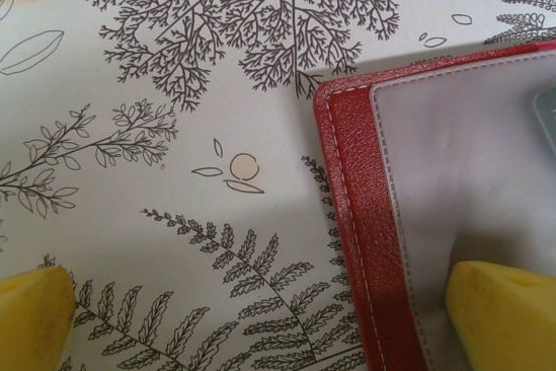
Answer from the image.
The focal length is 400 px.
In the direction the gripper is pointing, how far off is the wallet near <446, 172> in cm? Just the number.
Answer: 1.2
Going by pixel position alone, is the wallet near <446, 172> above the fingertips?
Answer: yes
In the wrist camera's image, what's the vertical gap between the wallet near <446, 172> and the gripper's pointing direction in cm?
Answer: 2.3 up
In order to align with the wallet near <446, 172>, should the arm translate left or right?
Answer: right
